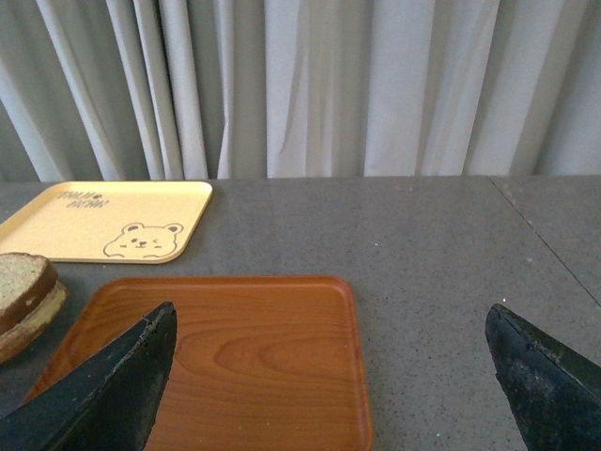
**Determine the lateral and vertical displacement of the end effector required to align it with the plate @ x=268, y=376 in the gripper's own frame. Report lengths in m. Roughly is fine.**
left by 0.04 / down by 0.23

**What's the spacing between the jaw tips and the slice @ x=28, y=276, in m? Roughly is fine.**
0.39

**Question for the scene: gripper goes 0.3 meters ahead in its facing direction — is the plate @ x=268, y=376 still beyond it? Answer yes or no.**
no

